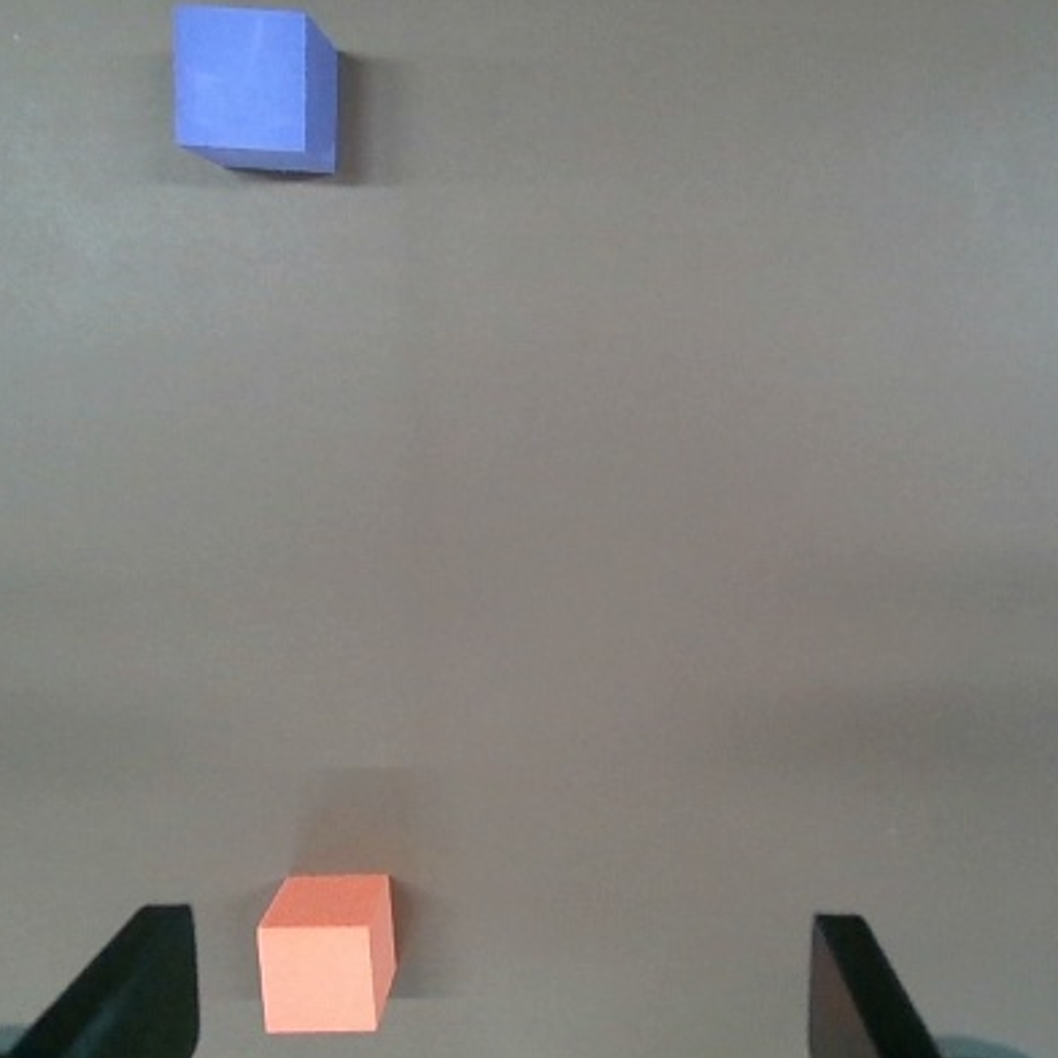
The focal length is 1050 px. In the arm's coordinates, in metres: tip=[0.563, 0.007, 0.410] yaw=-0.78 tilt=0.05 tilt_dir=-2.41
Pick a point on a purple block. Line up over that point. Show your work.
Purple block: at (255, 87)
Going straight down, the gripper lands at: (557, 534)
Gap right in the image ≈ -0.132 m
Gap up in the image ≈ 0.215 m
Image right, in the arm's axes = (cos(yaw), sin(yaw)) = (cos(-0.78), sin(-0.78)) = (0.711, -0.703)
Image up, in the arm's axes = (-sin(yaw), cos(yaw)) = (0.703, 0.711)
Move = gap right × image right + gap up × image up = -0.132 × (0.711, -0.703) + 0.215 × (0.703, 0.711) = (0.057, 0.246) m
New position = tip + move = (0.563, 0.007) + (0.057, 0.246) = (0.620, 0.253) m
Distance to move = √(0.057² + 0.246²) = 0.253 m
Lined up before moving (within 0.02 m)? 0.253 ≥ 0.02, so no
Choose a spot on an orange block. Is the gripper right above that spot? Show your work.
Orange block: at (325, 954)
Going straight down, the gripper lands at: (557, 534)
Gap right in the image ≈ -0.125 m
Gap up in the image ≈ -0.216 m
Image right, in the arm's axes = (cos(yaw), sin(yaw)) = (cos(-0.78), sin(-0.78)) = (0.711, -0.703)
Image up, in the arm's axes = (-sin(yaw), cos(yaw)) = (0.703, 0.711)
Move = gap right × image right + gap up × image up = -0.125 × (0.711, -0.703) + (-0.216) × (0.703, 0.711) = (-0.241, -0.066) m
New position = tip + move = (0.563, 0.007) + (-0.241, -0.066) = (0.322, -0.059) m
Distance to move = √((-0.241)² + (-0.066)²) = 0.250 m
Lined up (within 0.02 m)? 0.250 ≥ 0.02, so no
